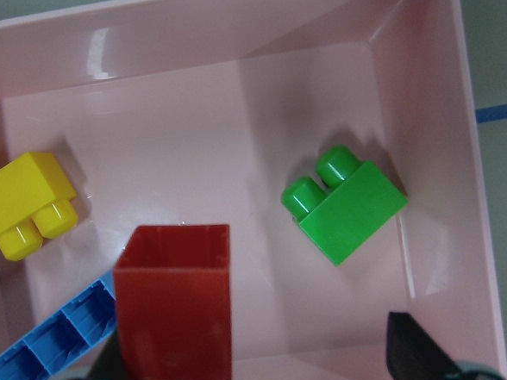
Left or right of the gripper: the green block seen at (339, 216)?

right

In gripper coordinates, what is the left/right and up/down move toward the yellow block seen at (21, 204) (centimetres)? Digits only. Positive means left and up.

[16, 3]

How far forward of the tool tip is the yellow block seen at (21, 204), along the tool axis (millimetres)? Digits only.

113

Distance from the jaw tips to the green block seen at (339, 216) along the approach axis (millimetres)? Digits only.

102

